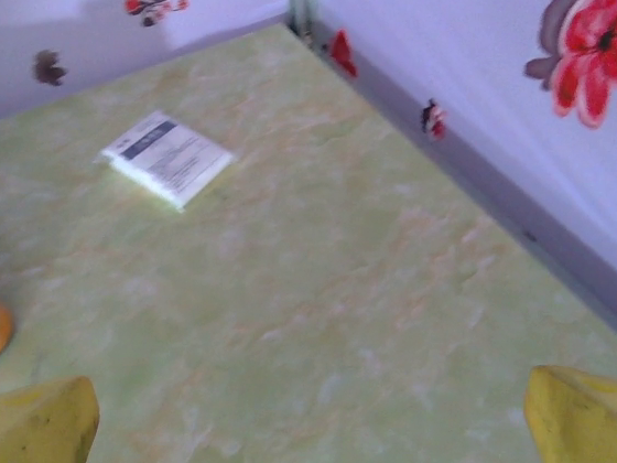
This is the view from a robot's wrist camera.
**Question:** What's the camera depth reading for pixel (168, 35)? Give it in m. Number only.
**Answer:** 0.504

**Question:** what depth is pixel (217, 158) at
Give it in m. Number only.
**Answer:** 0.382

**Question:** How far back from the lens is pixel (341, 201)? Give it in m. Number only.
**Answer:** 0.377

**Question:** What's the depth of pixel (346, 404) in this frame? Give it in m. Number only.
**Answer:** 0.280

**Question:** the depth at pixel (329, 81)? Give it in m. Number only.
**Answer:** 0.476

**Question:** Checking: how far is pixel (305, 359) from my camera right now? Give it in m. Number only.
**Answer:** 0.298

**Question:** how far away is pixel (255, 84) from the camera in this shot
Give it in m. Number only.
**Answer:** 0.475

